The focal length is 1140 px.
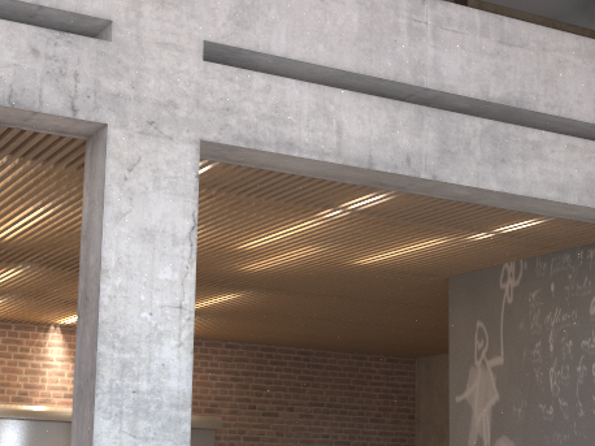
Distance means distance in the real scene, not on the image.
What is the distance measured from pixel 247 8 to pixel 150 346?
6.52 feet

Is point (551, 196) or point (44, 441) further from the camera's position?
point (44, 441)

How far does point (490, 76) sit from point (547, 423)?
9.58ft

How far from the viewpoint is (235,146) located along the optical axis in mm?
6200

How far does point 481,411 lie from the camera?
936 cm

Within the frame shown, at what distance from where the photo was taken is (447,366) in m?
15.6

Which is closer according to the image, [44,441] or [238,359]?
[44,441]

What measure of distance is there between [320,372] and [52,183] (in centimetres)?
887

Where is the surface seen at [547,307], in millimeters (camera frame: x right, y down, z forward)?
(1904, 653, 8860)

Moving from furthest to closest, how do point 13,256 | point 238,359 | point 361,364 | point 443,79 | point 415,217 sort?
point 361,364 → point 238,359 → point 13,256 → point 415,217 → point 443,79

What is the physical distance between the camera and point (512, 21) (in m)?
7.38

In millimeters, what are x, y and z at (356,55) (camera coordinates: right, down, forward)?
(336, -965, 6712)

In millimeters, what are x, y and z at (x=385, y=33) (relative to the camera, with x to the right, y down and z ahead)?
(509, -1111, 6849)

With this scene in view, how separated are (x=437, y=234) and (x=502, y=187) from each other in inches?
50.1

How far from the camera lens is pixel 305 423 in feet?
49.7

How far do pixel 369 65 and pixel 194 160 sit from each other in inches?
52.2

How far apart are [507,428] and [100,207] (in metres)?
4.56

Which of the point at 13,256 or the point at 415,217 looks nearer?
the point at 415,217

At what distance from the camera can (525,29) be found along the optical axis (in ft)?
24.4

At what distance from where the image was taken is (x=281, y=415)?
49.1 ft

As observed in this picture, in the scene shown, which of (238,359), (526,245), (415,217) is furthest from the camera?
(238,359)

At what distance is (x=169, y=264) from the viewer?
5857 mm

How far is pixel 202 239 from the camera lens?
8.67 meters
